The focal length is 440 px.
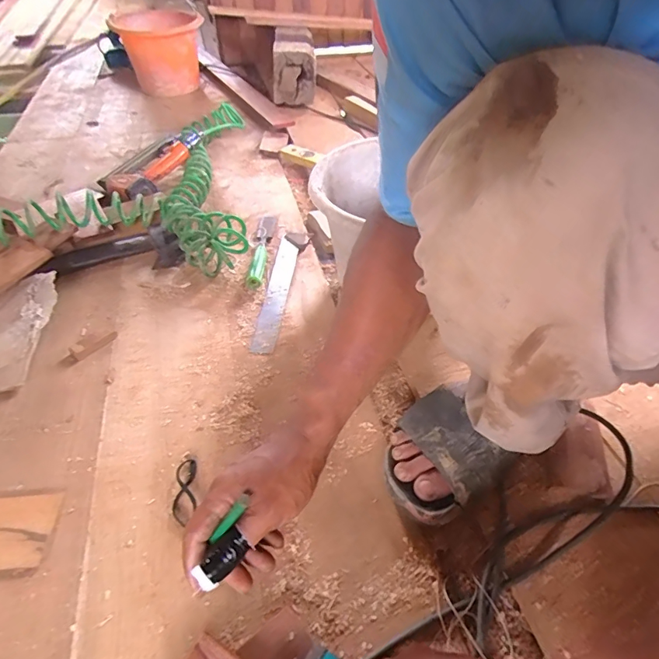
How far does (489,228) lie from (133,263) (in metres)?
0.731

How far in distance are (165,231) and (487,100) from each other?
0.727 metres

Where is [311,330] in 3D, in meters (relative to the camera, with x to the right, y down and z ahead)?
(-0.028, 0.002, 0.684)

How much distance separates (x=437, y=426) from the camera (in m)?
0.502

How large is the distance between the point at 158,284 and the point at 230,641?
0.539 meters

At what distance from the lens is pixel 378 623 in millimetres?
409

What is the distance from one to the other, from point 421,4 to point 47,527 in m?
0.552

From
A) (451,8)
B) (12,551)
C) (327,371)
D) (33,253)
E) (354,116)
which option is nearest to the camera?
(451,8)

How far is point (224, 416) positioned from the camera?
0.567m

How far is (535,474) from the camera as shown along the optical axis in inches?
19.86

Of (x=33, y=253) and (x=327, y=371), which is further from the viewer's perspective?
(x=33, y=253)

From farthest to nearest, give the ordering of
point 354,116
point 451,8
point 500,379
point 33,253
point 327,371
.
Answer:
point 354,116, point 33,253, point 327,371, point 500,379, point 451,8

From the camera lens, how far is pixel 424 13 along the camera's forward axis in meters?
0.210

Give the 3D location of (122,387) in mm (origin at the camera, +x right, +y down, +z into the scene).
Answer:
(-279, 78, 594)

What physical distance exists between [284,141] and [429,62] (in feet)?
3.286

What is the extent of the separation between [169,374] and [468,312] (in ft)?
1.624

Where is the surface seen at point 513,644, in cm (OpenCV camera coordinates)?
(17.2, 29.5, 41.3)

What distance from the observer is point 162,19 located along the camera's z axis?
1321mm

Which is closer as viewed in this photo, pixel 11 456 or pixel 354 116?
pixel 11 456

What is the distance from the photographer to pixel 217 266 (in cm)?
77.5

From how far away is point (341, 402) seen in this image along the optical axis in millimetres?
390

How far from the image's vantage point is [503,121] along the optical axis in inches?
7.19

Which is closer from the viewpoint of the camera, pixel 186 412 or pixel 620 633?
pixel 620 633
